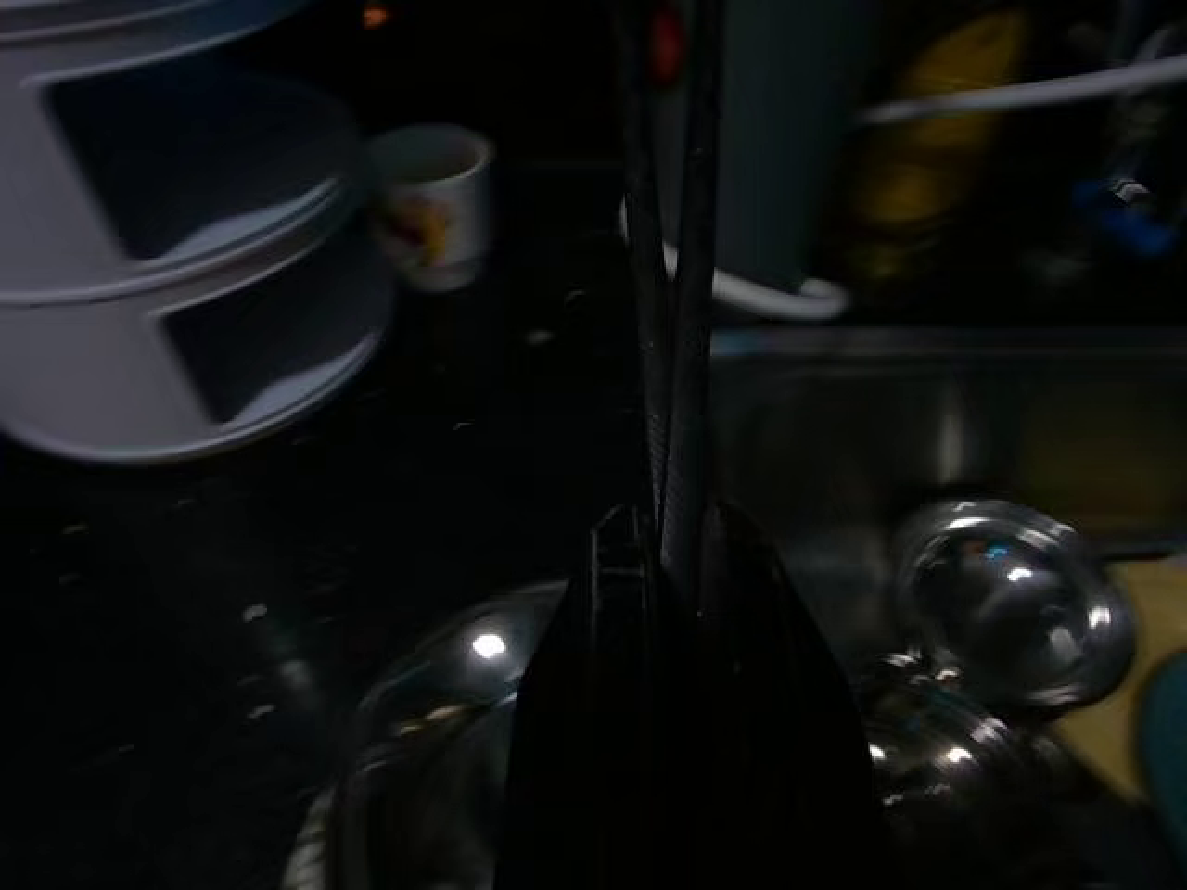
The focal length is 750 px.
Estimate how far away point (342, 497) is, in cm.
40.3
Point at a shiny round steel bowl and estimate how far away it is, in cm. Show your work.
Pixel: (1011, 610)
Edges: (898, 604), (1128, 604)
Size in pixels = 1128 - 898 = 230 px
Actual size ~ 16.1 cm
Depth = focal length * actual size / size in pixels = 750 * 16.1 / 230 = 52.5 cm
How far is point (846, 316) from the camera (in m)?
0.522
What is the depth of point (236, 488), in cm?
40.7
